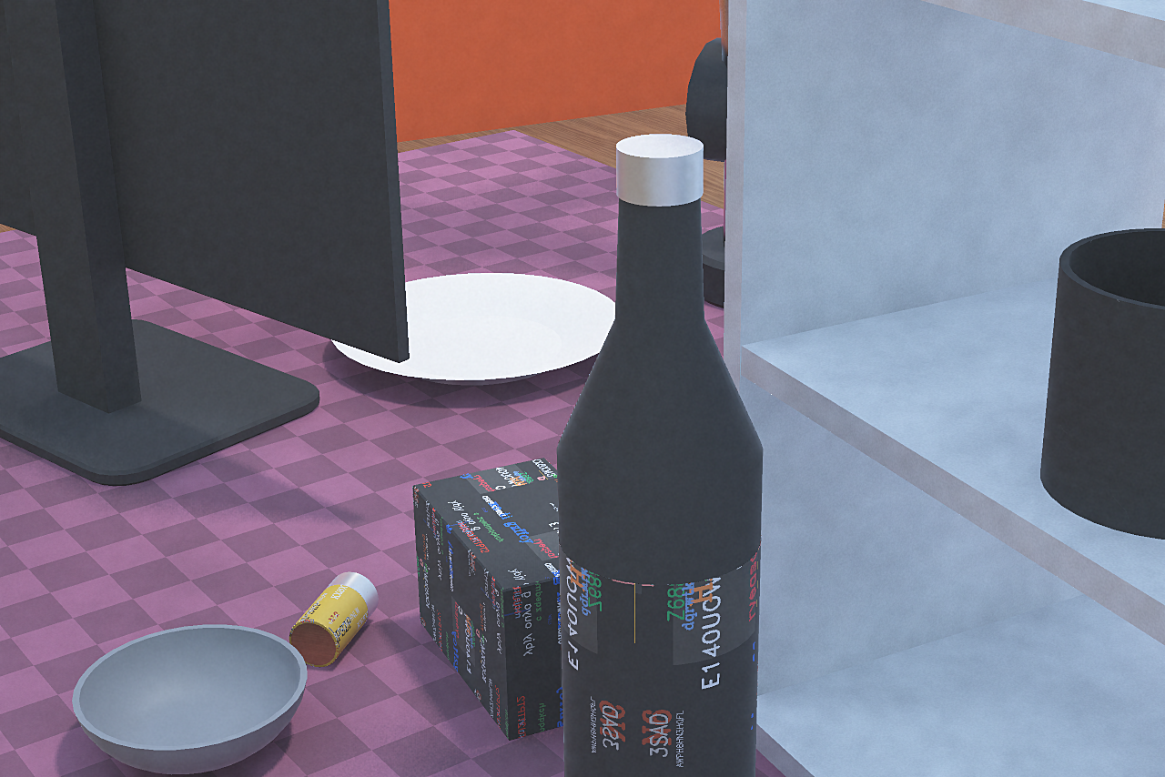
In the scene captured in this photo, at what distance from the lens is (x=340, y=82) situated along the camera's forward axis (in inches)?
37.23

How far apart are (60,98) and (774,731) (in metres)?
0.571

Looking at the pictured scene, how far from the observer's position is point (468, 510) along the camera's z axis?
0.870m

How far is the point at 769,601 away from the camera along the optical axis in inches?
32.32

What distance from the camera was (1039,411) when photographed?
0.697m

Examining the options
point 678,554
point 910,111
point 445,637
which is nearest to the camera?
point 678,554

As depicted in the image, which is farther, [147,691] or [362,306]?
[362,306]

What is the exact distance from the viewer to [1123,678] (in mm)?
846

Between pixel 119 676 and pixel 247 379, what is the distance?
37.4 cm

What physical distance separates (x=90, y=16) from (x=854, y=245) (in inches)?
20.55

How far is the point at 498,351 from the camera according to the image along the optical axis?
1.250 m

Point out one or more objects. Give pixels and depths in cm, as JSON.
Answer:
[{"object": "bowl", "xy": [190, 697], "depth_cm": 86.0}, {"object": "box", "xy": [496, 588], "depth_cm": 80.7}]

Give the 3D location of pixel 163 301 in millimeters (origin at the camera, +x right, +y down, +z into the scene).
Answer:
(-311, -64, 1363)

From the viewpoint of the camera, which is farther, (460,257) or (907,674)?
(460,257)

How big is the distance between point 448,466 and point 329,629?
9.03 inches

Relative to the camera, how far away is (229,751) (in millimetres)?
786

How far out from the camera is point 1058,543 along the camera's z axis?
0.603 meters

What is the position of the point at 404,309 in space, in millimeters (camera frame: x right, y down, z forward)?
(-95, -42, 978)
